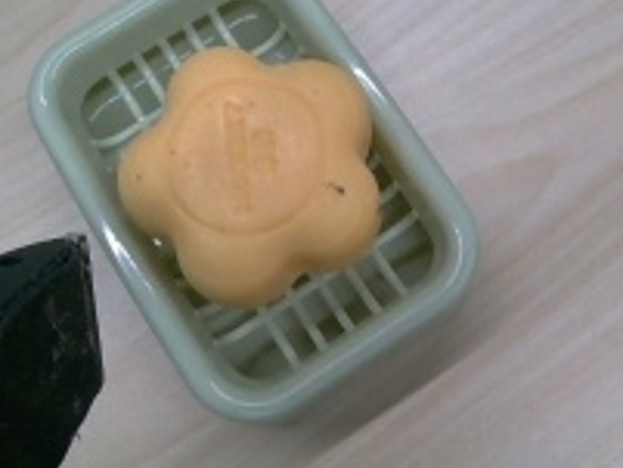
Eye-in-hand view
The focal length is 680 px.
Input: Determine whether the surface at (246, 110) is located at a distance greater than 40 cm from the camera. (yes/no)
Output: No
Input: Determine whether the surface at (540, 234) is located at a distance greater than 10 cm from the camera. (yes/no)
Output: Yes
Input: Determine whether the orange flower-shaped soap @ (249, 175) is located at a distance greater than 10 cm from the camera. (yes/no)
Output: Yes
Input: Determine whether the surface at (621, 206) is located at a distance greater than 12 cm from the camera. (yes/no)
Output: Yes
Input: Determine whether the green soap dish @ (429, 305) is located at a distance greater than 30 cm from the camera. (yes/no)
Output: No
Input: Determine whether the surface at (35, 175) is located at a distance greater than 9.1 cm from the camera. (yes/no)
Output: Yes
